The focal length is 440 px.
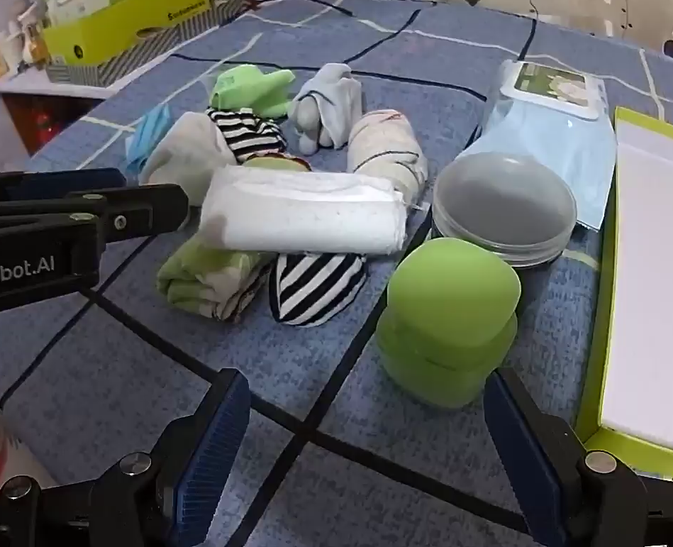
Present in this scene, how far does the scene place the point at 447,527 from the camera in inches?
6.00

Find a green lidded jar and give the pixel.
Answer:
[447,323]

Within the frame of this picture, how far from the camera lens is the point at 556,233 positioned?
17.4 centimetres

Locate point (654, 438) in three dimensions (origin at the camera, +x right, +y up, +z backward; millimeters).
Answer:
(149, -81, -156)

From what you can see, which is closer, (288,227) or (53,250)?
(53,250)

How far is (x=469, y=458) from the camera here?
0.561ft

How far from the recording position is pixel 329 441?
185mm

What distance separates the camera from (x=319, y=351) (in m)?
0.215

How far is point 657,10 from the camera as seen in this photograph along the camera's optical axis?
1.461ft

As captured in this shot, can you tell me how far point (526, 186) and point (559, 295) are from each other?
0.067 meters

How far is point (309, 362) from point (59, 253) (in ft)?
0.458

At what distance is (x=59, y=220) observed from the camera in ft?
0.311

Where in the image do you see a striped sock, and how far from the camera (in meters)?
(316, 287), 0.218 meters

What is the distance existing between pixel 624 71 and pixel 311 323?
49.1cm

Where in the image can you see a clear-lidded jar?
(504, 209)

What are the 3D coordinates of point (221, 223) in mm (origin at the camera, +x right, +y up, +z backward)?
(-57, 25, -211)

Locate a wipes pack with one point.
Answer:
[550,120]

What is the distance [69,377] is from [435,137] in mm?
302

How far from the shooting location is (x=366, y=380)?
0.204 m

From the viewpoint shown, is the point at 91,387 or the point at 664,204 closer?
the point at 91,387

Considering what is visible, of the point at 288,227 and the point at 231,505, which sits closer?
the point at 231,505
